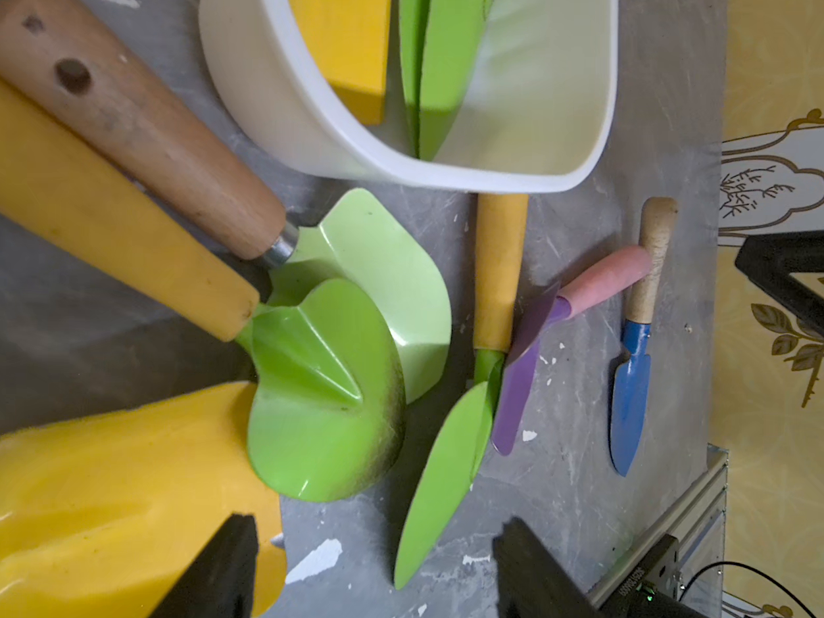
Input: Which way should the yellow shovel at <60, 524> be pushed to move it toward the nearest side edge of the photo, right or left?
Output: Left.
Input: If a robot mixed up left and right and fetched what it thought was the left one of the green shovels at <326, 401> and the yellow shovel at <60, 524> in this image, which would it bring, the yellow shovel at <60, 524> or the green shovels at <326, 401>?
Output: The green shovels.
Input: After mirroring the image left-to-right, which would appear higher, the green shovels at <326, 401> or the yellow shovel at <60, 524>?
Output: The green shovels.
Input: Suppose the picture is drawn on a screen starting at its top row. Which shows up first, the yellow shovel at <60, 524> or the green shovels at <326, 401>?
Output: The green shovels.
